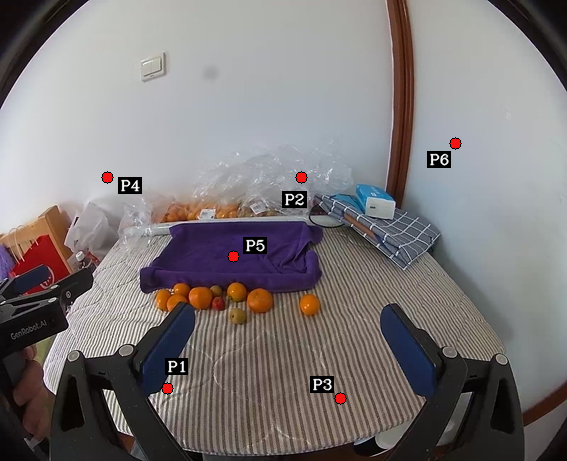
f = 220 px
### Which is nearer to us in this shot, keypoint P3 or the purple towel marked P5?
keypoint P3

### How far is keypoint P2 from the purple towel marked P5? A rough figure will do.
27 cm

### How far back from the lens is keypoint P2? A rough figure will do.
56 cm

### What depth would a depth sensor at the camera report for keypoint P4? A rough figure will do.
59 cm

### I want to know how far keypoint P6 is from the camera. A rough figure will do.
40 cm

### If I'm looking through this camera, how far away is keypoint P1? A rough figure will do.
22 cm

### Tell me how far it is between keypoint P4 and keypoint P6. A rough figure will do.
114 cm

